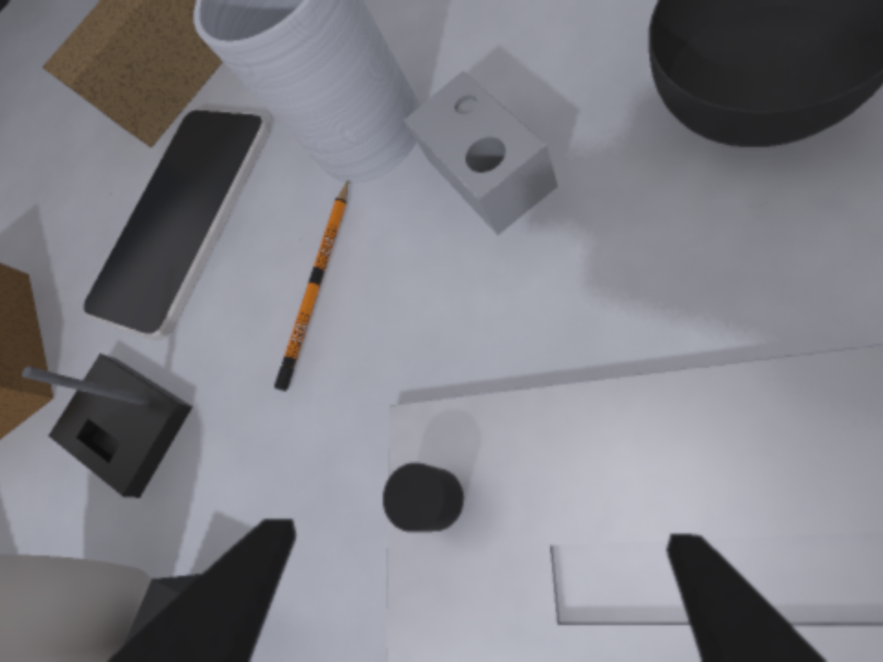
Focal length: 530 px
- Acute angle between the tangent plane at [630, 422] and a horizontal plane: 0°
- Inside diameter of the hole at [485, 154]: 20 mm
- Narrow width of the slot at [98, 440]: 12 mm
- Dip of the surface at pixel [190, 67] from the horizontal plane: 90°
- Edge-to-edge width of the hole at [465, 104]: 12 mm
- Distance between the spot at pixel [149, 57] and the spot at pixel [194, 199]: 108 mm
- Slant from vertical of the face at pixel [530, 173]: 0°
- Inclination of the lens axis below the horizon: 61°
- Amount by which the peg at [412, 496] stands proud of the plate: 24 mm
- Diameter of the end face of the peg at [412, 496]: 26 mm
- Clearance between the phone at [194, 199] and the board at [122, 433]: 17 mm
